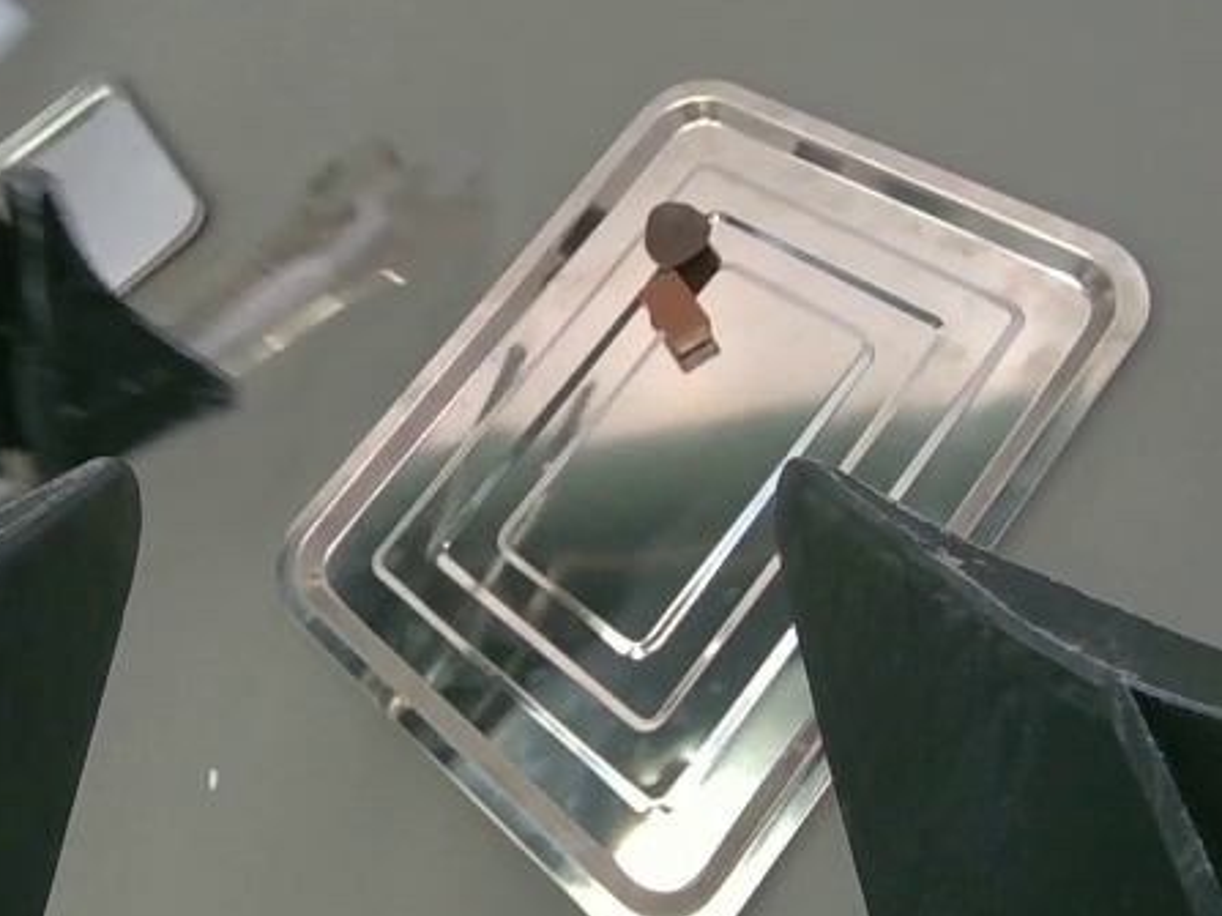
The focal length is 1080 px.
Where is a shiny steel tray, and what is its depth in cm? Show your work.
Location: (539, 559)
Edge pixels: (467, 791), (903, 158)
Size in pixels = sqrt((903 - 467)**2 + (791 - 158)**2) = 769 px
Physical size ~ 34.7 cm
Depth = focal length * physical size / size in pixels = 1080 * 34.7 / 769 = 48.7 cm
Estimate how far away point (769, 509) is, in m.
0.46
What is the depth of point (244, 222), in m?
0.65
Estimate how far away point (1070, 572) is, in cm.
40.7
